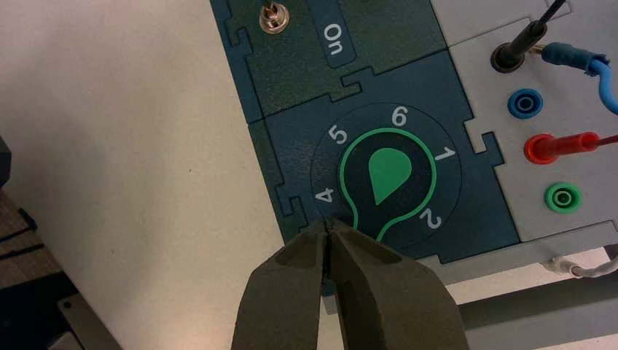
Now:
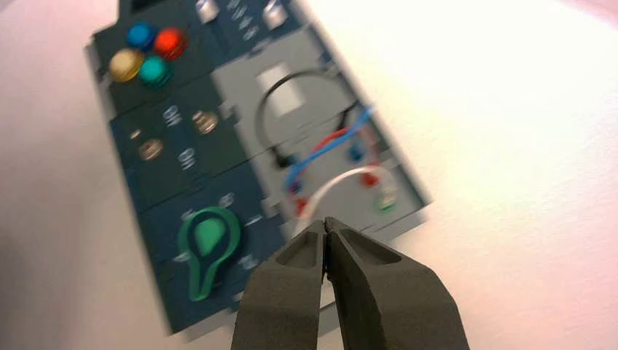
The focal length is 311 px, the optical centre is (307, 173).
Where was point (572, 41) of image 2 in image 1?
out of view
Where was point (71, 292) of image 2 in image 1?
[154, 204]
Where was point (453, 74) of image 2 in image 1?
out of view
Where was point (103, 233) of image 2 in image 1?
[187, 137]
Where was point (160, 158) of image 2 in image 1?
[289, 35]
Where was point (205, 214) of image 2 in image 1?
[381, 136]
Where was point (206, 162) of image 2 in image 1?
[368, 46]
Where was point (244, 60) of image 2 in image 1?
out of view
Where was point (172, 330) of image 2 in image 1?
hidden
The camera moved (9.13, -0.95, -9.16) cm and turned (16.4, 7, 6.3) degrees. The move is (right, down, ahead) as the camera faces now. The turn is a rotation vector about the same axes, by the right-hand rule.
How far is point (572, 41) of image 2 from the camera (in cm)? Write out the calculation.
Match in image 1: out of view, so can't triangulate
Depth ≈ 35.4 cm
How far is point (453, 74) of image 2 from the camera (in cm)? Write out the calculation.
Match in image 1: out of view, so can't triangulate
Depth ≈ 35.7 cm
